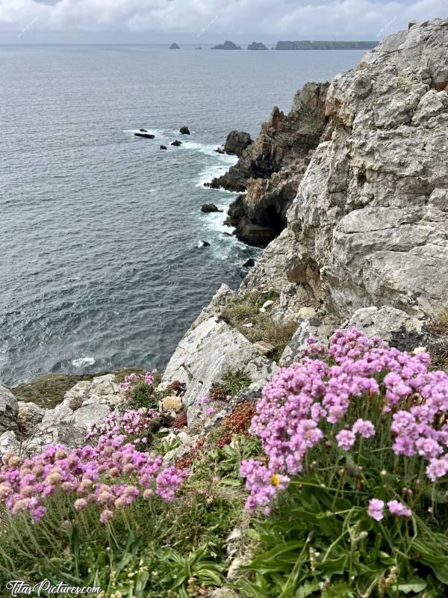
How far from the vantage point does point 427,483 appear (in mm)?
4652

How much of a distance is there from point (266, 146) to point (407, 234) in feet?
174

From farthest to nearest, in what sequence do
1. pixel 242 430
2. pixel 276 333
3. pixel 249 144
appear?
pixel 249 144, pixel 276 333, pixel 242 430

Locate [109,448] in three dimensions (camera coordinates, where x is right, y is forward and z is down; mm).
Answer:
(-1526, 6180, 1984)

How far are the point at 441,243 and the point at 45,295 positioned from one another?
111 feet

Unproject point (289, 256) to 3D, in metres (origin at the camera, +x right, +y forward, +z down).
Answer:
(2.93, 20.84, -1.89)

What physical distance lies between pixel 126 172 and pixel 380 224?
61368 mm

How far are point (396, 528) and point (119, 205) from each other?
5622 centimetres

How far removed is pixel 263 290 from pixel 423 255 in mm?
13679

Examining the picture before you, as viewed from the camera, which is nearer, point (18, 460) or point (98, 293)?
point (18, 460)

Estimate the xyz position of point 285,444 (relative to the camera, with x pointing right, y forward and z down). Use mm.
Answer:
(604, 4551, 1424)

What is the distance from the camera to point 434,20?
688 inches

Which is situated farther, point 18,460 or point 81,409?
point 81,409

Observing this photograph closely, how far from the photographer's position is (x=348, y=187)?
16.2 m

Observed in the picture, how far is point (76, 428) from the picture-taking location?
15695 millimetres

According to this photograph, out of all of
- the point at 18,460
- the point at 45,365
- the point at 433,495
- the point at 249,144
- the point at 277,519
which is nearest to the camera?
the point at 433,495

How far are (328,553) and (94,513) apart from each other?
9.90ft

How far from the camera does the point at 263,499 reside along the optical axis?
4336 millimetres

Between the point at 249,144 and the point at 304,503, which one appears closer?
the point at 304,503

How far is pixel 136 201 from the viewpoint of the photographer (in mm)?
57906

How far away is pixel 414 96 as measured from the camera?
15.4m

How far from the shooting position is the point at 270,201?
47.9 metres

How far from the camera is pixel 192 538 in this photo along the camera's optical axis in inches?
223
